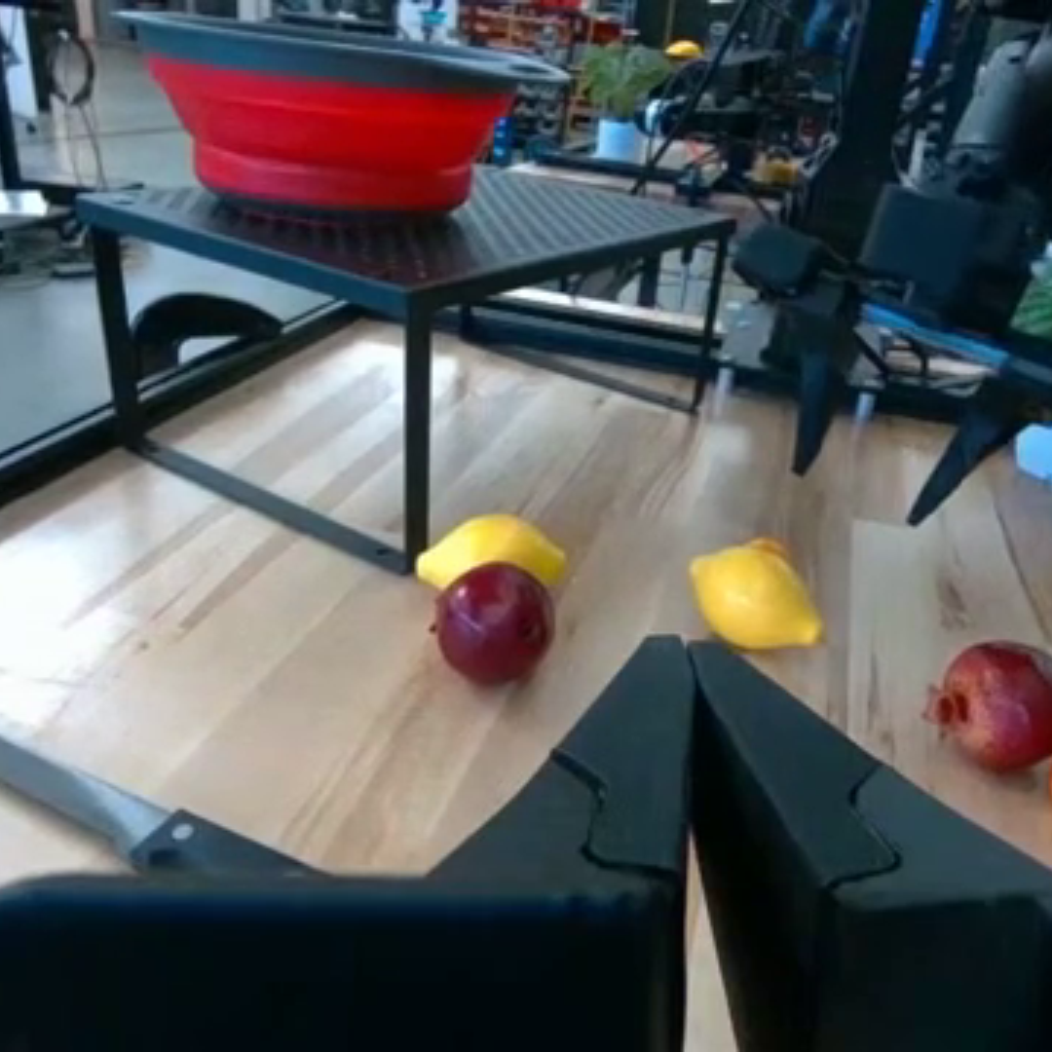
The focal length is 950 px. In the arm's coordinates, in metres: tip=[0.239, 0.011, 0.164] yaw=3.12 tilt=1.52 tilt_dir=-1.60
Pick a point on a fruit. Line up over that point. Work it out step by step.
Fruit: pixel (1000, 705)
Spot straight below the gripper: below the picture
Offset right in the picture ≈ 0.160 m
Offset up in the picture ≈ 0.209 m
Picture right, in the arm's axes = (cos(yaw), sin(yaw)) = (cos(3.12), sin(3.12)) = (-1.000, 0.022)
Picture up, in the arm's axes = (-sin(yaw), cos(yaw)) = (-0.022, -1.000)
Move = offset right · picture right + offset up · picture up = 0.160 · (-1.000, 0.022) + 0.209 · (-0.022, -1.000) = (-0.165, -0.205) m
Goal = tip + move = (0.239, 0.011) + (-0.165, -0.205) = (0.074, -0.194) m
Length of the move = √((-0.165)² + (-0.205)²) = 0.263 m
Lined up before moving (within 0.02 m)? 0.263 ≥ 0.02, so no
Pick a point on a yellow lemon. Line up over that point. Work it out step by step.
Yellow lemon: pixel (752, 597)
Spot straight below the gripper: below the picture
Offset right in the picture ≈ 0.074 m
Offset up in the picture ≈ 0.277 m
Picture right, in the arm's axes = (cos(yaw), sin(yaw)) = (cos(3.12), sin(3.12)) = (-1.000, 0.022)
Picture up, in the arm's axes = (-sin(yaw), cos(yaw)) = (-0.022, -1.000)
Move = offset right · picture right + offset up · picture up = 0.074 · (-1.000, 0.022) + 0.277 · (-0.022, -1.000) = (-0.080, -0.275) m
Goal = tip + move = (0.239, 0.011) + (-0.080, -0.275) = (0.159, -0.264) m
Length of the move = √((-0.080)² + (-0.275)²) = 0.286 m
Lined up before moving (within 0.02 m)? 0.286 ≥ 0.02, so no
